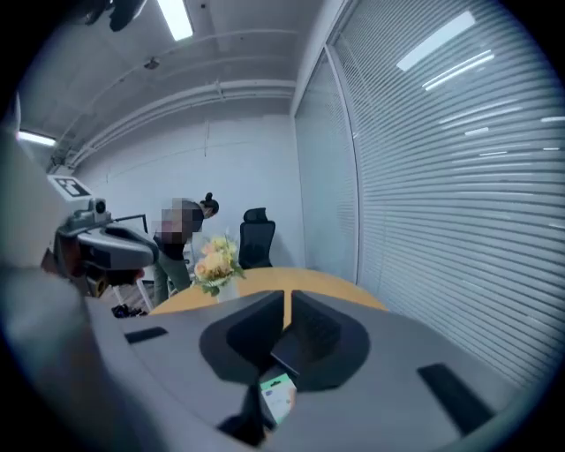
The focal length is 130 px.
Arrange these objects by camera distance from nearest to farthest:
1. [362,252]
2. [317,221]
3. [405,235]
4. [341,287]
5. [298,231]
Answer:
[405,235], [341,287], [362,252], [317,221], [298,231]

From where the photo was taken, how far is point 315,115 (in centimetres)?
101.0

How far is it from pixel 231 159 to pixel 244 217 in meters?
0.917

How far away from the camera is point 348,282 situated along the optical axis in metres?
0.599

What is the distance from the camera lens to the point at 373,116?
44.7 centimetres

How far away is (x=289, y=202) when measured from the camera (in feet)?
6.280

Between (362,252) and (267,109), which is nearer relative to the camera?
(362,252)

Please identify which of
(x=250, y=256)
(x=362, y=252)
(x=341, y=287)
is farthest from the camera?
(x=250, y=256)

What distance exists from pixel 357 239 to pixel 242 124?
2169 millimetres

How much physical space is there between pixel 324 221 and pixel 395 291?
0.804 meters

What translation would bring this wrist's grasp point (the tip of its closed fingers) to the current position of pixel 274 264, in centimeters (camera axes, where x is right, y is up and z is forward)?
(-12.3, -56.6, 189.0)

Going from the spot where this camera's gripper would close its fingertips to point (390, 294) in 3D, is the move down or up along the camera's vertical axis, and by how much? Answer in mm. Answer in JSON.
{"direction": "down", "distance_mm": 271}

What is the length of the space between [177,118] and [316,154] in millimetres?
2455

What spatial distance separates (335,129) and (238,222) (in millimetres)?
1646

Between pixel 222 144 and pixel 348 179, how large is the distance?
1.887 meters

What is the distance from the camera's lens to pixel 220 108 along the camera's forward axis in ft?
5.326

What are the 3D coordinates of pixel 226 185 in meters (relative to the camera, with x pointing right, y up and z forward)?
(-0.832, 0.562, 1.815)

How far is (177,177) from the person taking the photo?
1.710 meters

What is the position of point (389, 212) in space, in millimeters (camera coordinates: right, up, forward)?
(459, 52, 484)

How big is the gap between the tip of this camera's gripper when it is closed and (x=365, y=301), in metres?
0.547

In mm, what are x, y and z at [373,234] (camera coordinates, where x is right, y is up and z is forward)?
(456, -51, 595)

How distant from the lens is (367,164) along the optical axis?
571 mm

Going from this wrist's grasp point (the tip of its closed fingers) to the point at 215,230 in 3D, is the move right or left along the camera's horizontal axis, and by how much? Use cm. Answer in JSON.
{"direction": "left", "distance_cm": 101.3}

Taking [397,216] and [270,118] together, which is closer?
[397,216]

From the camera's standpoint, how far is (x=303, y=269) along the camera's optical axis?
0.791 meters

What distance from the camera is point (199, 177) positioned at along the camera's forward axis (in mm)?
1753
